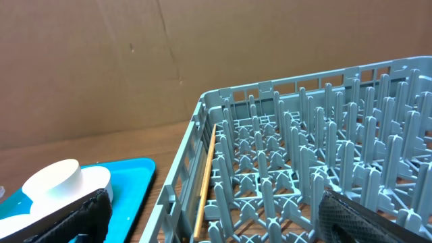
### Pick the nearer of the spot at x=138, y=33 and the thin wooden stick at pixel x=205, y=176.
thin wooden stick at pixel x=205, y=176

### What's the camera's distance to the cup at pixel x=60, y=182? Answer in mm. Just the number.
314

### Can you tell me whether the spot at x=415, y=10 or the spot at x=289, y=125 is closer to the camera?
spot at x=289, y=125

### I want to know how far the spot at x=303, y=70 is from the camera. Answer in mm. Just the number.
561

